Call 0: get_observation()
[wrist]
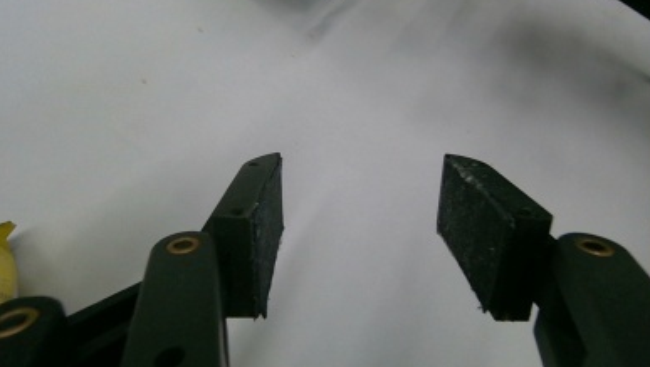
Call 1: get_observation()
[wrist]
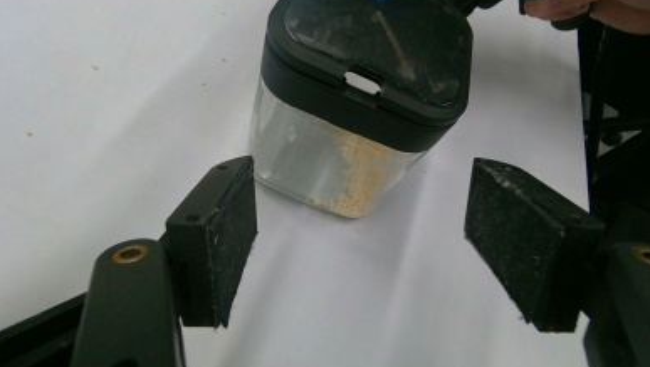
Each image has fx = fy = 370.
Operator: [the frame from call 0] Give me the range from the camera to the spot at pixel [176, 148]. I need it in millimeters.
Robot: Roughly 172 mm.
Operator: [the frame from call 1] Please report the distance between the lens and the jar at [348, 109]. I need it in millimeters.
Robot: Somewhere near 124 mm.
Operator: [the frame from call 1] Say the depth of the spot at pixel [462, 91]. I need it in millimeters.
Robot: Roughly 129 mm from the viewpoint.
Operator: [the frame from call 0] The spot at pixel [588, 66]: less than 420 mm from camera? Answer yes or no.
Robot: yes
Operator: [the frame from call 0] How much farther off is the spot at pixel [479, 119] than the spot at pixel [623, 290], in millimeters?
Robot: Close to 180 mm.
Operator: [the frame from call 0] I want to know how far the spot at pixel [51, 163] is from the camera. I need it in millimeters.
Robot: Depth: 153 mm.
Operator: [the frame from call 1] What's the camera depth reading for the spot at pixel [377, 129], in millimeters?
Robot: Estimated at 128 mm.
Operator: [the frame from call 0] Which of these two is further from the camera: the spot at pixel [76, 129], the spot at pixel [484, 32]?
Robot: The spot at pixel [484, 32].
